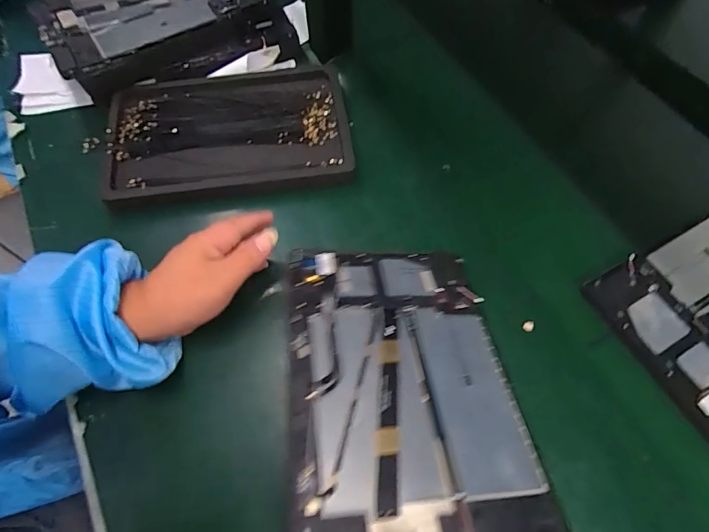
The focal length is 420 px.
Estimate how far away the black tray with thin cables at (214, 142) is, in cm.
44.3
